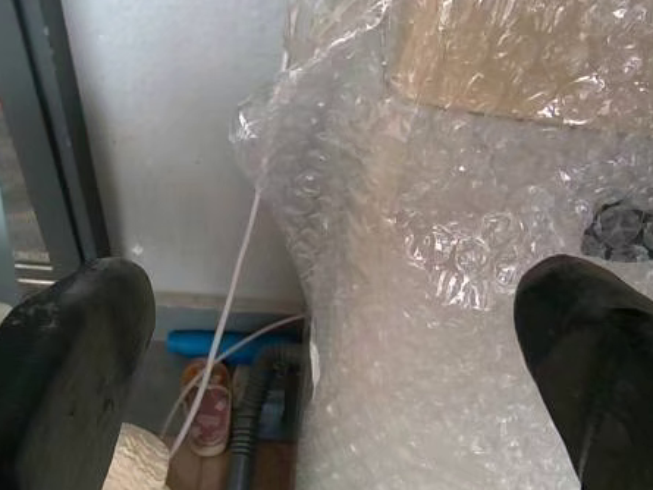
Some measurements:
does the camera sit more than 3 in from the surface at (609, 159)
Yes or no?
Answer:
yes
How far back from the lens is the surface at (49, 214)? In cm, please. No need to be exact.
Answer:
approximately 82 cm
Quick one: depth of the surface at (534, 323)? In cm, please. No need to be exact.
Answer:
approximately 9 cm
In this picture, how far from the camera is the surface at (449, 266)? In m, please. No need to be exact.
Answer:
approximately 0.16 m
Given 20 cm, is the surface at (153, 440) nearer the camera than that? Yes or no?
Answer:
no
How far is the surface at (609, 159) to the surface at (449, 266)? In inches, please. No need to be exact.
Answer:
approximately 2 in
